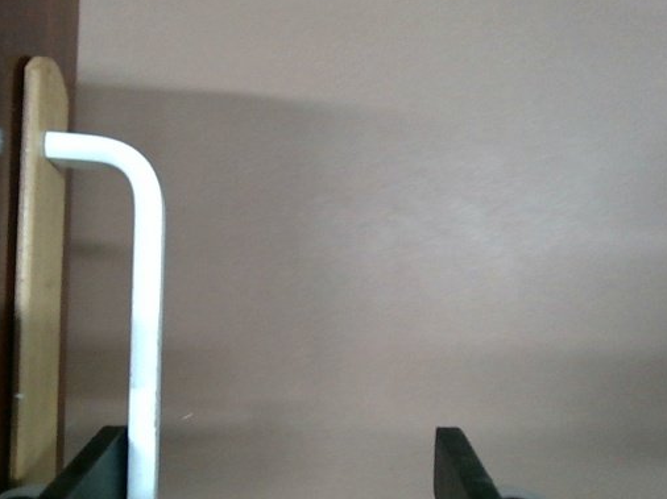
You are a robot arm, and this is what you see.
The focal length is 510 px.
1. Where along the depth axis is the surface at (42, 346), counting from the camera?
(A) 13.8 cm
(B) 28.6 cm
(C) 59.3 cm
A
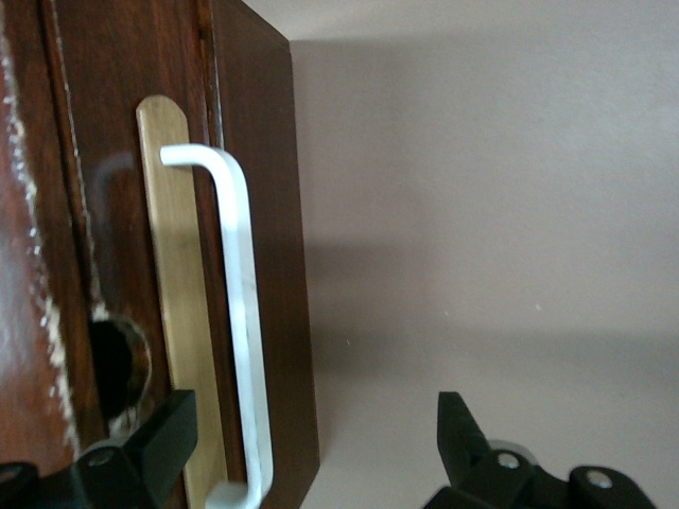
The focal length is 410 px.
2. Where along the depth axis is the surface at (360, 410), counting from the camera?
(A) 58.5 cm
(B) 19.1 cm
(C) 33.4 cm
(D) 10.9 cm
C
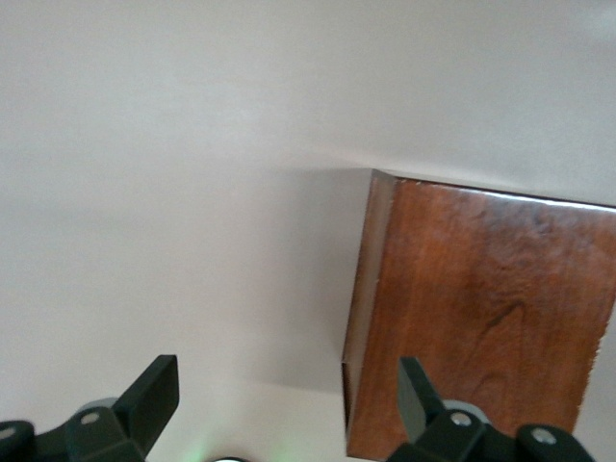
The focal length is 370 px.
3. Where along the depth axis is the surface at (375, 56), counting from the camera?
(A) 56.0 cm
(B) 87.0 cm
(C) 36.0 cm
A
